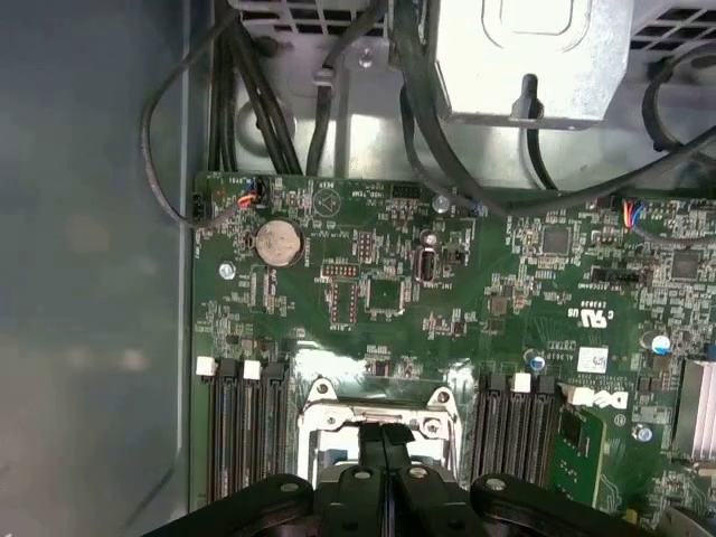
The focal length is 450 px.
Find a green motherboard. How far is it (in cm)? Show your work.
Pixel: (369, 285)
Opposite edges: (193, 339), (701, 360)
Apparent size = √((701 - 193)² + (360 - 339)²) = 508 px
Physical size ≈ 23.2 cm
Distance = focal length · physical size / apparent size = 450 · 23.2 / 508 = 20.6 cm
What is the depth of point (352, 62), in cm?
20.3
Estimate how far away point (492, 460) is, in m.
0.205
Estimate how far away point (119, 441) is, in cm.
15.5
